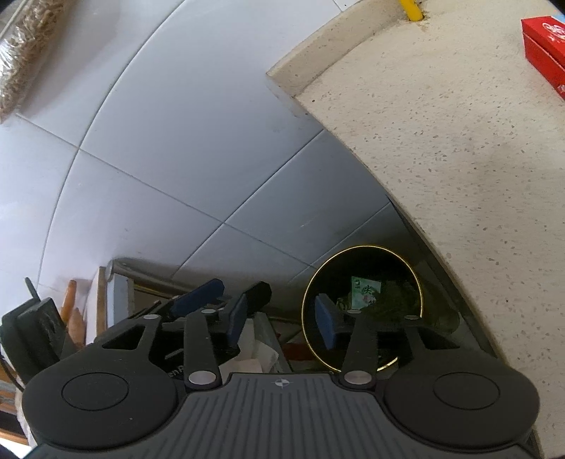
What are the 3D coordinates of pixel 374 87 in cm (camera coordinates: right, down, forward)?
(8.2, -13.9, 20.3)

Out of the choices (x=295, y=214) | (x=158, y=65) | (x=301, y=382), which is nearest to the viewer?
(x=301, y=382)

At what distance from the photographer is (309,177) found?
1.295ft

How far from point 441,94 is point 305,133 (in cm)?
20.7

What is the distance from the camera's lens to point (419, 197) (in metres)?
0.147

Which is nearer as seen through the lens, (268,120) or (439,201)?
(439,201)

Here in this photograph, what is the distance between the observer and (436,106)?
0.156 meters

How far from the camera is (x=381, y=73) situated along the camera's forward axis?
20.3 centimetres

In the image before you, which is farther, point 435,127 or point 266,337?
point 266,337

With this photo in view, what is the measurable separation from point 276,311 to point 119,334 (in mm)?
621

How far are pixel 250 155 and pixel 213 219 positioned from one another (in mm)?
119

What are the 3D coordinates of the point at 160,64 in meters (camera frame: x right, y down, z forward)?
(-0.134, -0.186, 0.211)

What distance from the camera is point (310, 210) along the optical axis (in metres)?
0.449

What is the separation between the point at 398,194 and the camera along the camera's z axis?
0.157 metres

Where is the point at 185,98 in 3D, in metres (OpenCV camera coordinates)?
(-0.114, -0.159, 0.253)

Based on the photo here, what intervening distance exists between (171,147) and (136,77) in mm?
102

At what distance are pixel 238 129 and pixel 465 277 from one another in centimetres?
29.0

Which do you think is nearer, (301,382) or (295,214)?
(301,382)

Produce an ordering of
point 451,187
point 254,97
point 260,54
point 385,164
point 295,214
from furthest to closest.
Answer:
point 295,214 > point 254,97 > point 260,54 > point 385,164 > point 451,187

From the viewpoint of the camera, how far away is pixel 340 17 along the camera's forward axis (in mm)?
217

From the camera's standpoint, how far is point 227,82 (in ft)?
0.840

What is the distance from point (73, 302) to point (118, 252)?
149 mm

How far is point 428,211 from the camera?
14.0 centimetres
